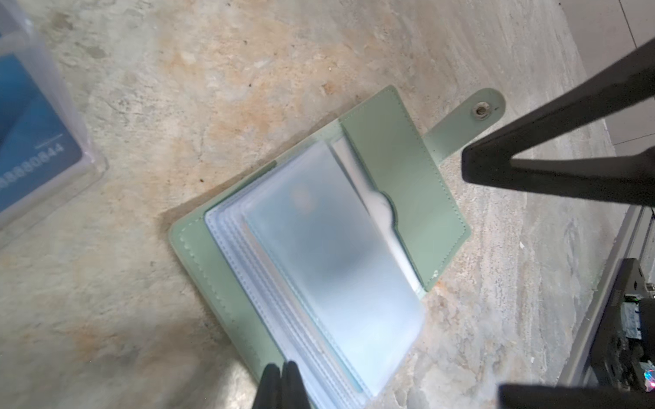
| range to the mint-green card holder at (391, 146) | 17 cm. |
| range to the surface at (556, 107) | 10 cm. |
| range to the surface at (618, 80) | 10 cm. |
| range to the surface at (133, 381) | 8 cm. |
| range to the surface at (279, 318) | 11 cm. |
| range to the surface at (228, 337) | 10 cm. |
